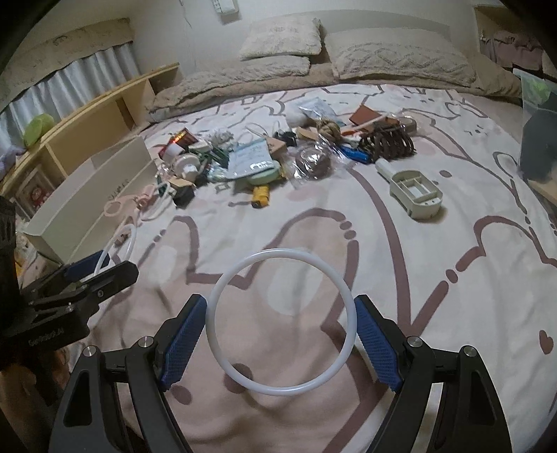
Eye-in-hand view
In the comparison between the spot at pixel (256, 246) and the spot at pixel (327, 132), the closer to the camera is the spot at pixel (256, 246).
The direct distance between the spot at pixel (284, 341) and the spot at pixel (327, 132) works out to 29.3 cm.
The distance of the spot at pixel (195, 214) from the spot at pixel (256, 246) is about 12.4 cm.
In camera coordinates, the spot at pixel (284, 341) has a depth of 14.3 cm.
